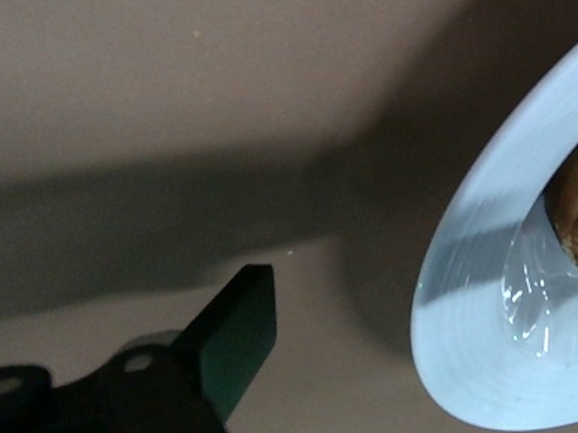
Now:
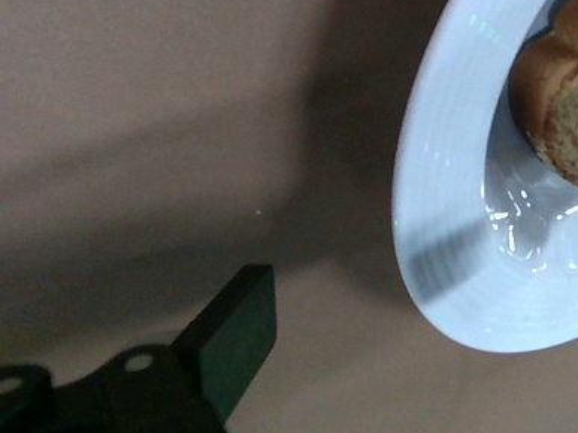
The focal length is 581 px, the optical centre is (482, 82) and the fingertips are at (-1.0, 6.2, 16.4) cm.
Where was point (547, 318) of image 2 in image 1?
[538, 402]
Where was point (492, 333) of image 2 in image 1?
[480, 406]
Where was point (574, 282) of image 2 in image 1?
[571, 371]
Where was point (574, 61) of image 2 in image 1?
out of view
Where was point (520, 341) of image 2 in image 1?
[507, 419]
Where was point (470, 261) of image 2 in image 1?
[476, 328]
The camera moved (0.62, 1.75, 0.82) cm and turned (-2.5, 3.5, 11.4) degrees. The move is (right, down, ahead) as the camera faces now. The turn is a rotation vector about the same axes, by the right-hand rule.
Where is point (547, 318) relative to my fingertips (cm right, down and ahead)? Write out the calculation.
Same point in image 1: (538, 402)
Lens distortion: small
Without the rotation = (538, 402) rotated by (2.5, -3.5, -11.4) degrees = (560, 354)
Parallax in y = 354 − 318 = 36 px
Pixels from centre = 354 − 82 = 272 px
Depth = (focal length × move down − pixels from centre × move ahead) / parallax = (581 × 1.75 − 272 × 0.82) / 36 = (1016.75 − 223.04) / 36 = 793.71 / 36 = 22.0 cm
Right of the camera = (x − centre x) × depth / focal length = (547 − 482) × 22.0 / 581 = 2.5 cm
Down from the camera = (y − centre y) × depth / focal length = (318 − 82) × 22.0 / 581 = 8.9 cm
Offset = (right, down, depth) − fingertips = (2.5, 8.9, 22.0) − (-1.0, 6.2, 16.4) = (3.5, 2.7, 5.6) cm
Between the fingers? no
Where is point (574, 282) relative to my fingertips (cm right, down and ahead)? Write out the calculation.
Same point in image 1: (571, 371)
Lens distortion: small
Without the rotation = (571, 371) rotated by (2.5, -3.5, -11.4) degrees = (585, 319)
Parallax in y = 319 − 282 = 37 px
Pixels from centre = 319 − 82 = 237 px
Depth = (focal length × move down − pixels from centre × move ahead) / parallax = (581 × 1.75 − 237 × 0.82) / 37 = (1016.75 − 194.34) / 37 = 822.41 / 37 = 22.2 cm
Right of the camera = (x − centre x) × depth / focal length = (574 − 482) × 22.2 / 581 = 3.5 cm
Down from the camera = (y − centre y) × depth / focal length = (282 − 82) × 22.2 / 581 = 7.6 cm
Offset = (right, down, depth) − fingertips = (3.5, 7.6, 22.2) − (-1.0, 6.2, 16.4) = (4.5, 1.4, 5.8) cm
Between the fingers? no
